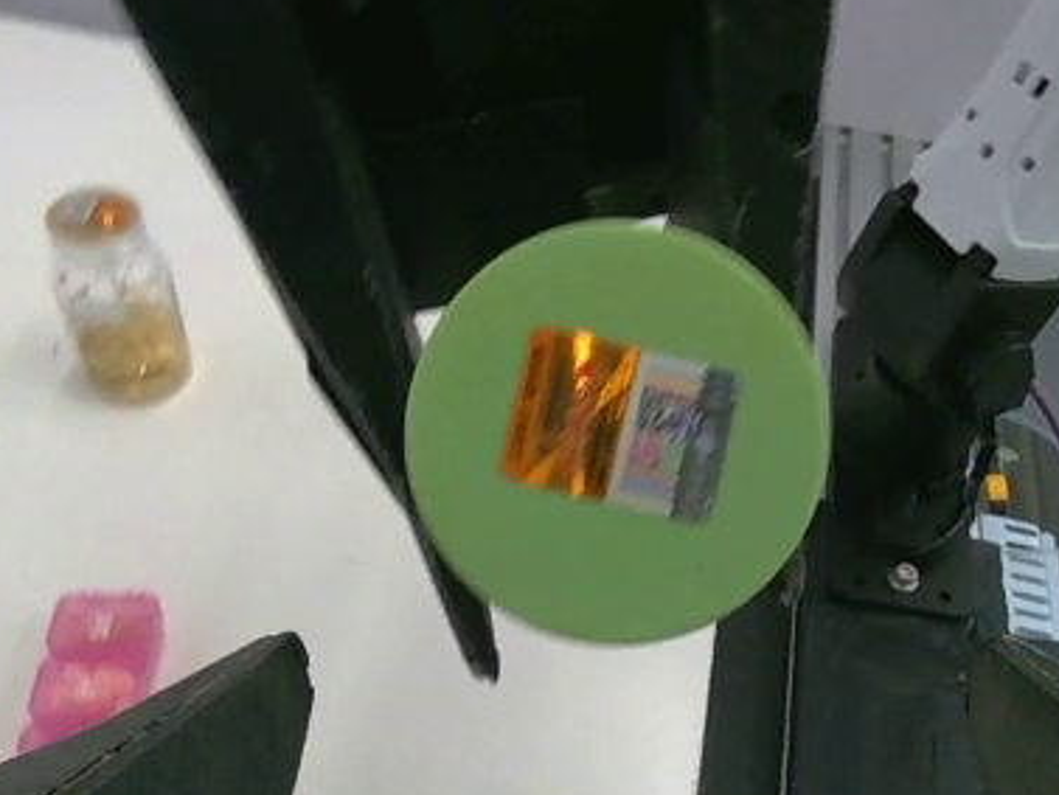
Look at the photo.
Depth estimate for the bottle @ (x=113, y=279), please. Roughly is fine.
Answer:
48 centimetres
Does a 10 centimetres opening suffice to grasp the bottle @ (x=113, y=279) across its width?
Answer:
Yes
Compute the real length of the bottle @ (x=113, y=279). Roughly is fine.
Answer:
10 centimetres
